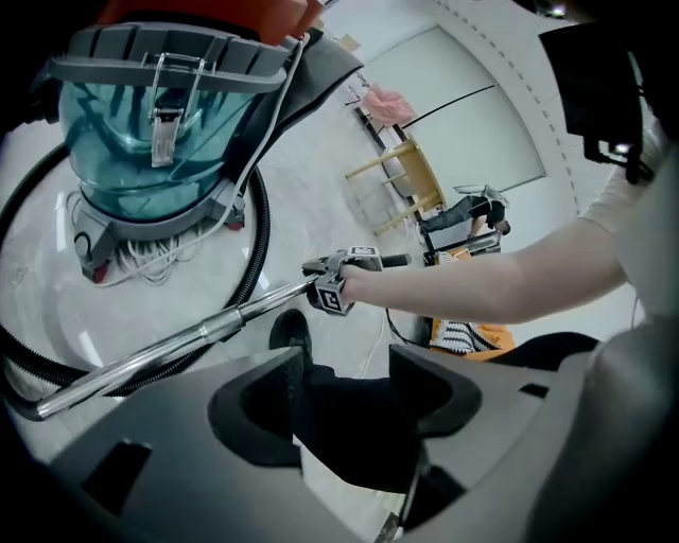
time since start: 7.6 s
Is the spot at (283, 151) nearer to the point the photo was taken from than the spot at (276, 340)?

no

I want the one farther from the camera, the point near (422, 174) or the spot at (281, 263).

The point near (422, 174), by depth.

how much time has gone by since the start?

7.6 seconds

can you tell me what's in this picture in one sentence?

a wide fisheye view of a bright room with a glossy floor, where someone's arm reaches toward a metal tube beside a big vacuum cleaner with a see-through teal tank, and another person is bent over in the background.

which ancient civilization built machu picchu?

the inca

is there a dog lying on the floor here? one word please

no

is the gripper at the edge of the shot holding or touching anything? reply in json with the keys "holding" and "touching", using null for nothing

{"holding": null, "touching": null}

